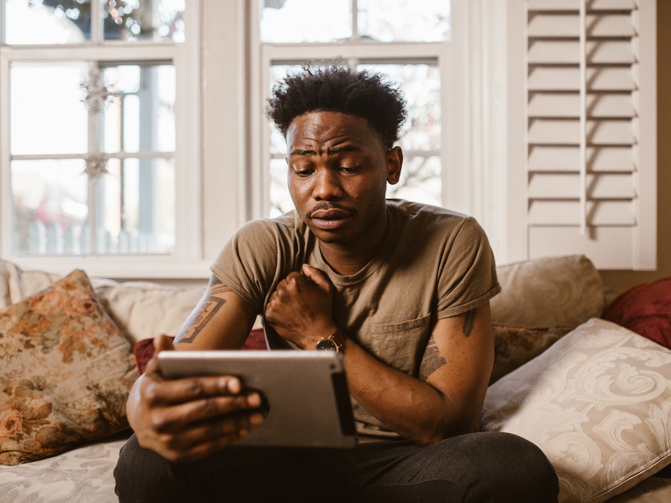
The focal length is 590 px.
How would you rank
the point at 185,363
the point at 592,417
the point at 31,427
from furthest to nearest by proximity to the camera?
the point at 31,427, the point at 592,417, the point at 185,363

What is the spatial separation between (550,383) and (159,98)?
180 centimetres

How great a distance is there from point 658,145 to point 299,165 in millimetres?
1539

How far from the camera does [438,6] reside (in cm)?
230

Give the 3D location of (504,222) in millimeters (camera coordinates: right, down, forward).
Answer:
(590, -100, 2059)

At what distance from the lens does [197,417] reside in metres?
0.87

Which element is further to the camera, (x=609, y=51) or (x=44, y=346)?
(x=609, y=51)

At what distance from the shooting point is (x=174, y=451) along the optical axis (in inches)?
36.2

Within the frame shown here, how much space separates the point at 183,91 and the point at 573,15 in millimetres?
1440

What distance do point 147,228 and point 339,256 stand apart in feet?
4.17

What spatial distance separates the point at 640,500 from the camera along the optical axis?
1.15m

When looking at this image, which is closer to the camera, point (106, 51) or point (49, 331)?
point (49, 331)

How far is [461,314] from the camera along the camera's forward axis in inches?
50.9

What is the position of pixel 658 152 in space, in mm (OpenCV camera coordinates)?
(1182, -361, 2160)

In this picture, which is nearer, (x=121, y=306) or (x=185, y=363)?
(x=185, y=363)

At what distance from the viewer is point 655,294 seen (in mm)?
1629

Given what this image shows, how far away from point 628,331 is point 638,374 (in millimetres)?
196

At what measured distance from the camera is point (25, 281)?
6.10ft

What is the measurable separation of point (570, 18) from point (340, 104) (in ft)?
3.78

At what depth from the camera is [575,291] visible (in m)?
1.76

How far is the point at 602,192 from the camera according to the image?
6.59 feet

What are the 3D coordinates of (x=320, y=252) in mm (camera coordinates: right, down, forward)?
(-35, 3, 1402)

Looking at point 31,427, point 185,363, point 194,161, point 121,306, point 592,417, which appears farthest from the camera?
point 194,161
